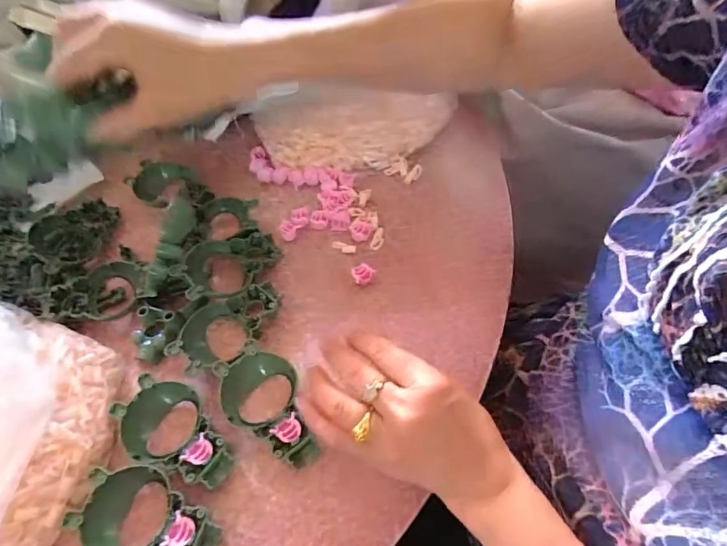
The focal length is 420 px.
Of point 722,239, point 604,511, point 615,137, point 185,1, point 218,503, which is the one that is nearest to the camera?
point 722,239

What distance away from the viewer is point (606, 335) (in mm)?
265

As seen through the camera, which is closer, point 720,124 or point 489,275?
point 720,124

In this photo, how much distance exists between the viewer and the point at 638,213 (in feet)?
0.872

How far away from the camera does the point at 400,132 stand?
48.1 centimetres

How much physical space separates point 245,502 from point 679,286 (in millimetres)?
303

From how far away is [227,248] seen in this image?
41.5 centimetres

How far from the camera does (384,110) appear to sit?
1.542ft

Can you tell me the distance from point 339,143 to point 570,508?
0.399 meters

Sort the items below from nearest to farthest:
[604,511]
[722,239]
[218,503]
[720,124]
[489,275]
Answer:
[722,239]
[720,124]
[604,511]
[218,503]
[489,275]

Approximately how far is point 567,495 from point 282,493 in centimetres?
19.9

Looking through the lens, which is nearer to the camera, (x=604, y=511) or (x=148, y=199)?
(x=604, y=511)

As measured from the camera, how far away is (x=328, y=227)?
1.447 feet

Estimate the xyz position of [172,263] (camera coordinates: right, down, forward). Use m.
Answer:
(-0.172, -0.009, 0.380)

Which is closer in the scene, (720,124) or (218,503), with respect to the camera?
(720,124)

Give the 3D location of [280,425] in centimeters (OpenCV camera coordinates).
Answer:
(-6.3, 11.6, 31.9)

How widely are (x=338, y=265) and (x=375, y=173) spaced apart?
13.1 centimetres

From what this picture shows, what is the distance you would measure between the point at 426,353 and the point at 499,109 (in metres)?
0.297

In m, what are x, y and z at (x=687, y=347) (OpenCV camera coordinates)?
(0.150, 0.034, 0.195)

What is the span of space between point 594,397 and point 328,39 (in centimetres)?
31.1

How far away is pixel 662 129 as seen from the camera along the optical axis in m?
0.445

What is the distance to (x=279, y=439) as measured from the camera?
313mm

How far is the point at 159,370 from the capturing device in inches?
14.53
